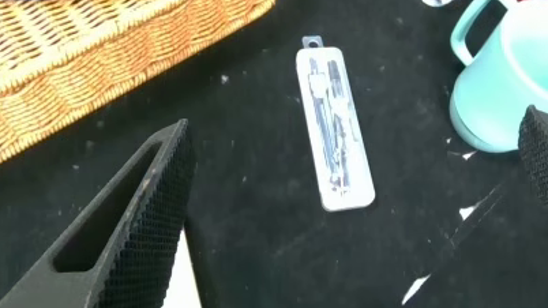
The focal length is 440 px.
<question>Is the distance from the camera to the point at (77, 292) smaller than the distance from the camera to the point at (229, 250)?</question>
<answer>Yes.</answer>
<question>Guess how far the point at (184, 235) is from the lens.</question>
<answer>28.7 cm.</answer>
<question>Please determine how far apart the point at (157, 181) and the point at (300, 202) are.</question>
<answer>21.0 cm.</answer>
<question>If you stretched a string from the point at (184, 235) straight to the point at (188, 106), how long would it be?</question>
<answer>9.2 cm.</answer>
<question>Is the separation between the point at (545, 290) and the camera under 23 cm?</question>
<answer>No.</answer>
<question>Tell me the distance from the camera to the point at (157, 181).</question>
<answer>9.7 cm.</answer>
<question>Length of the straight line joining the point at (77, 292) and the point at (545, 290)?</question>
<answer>31.8 cm.</answer>
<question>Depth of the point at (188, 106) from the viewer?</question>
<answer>32.1 cm.</answer>
